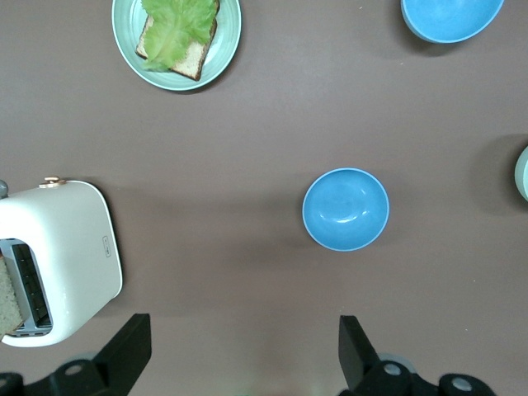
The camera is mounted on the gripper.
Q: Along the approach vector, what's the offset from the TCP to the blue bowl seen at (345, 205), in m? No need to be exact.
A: approximately 0.38 metres
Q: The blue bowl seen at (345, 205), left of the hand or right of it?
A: right
